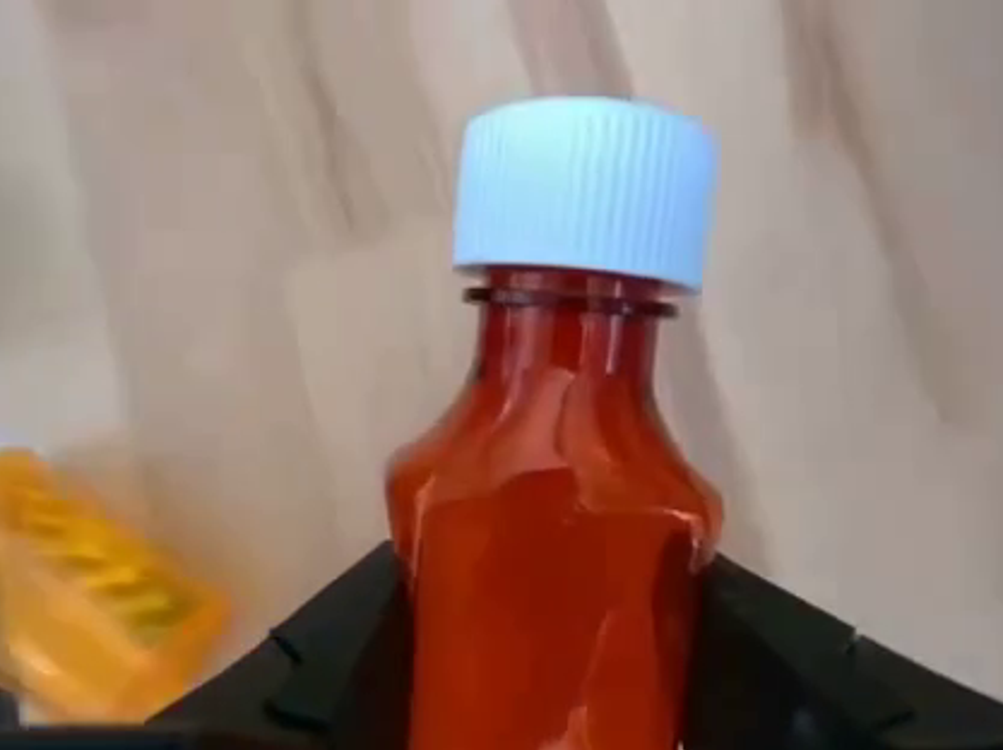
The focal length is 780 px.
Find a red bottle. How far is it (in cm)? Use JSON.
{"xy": [554, 578], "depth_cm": 7.8}
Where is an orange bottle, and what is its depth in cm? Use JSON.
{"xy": [8, 573], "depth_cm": 16.3}
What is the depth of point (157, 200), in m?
0.199
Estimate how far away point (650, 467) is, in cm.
8.1
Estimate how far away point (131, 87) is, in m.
0.201
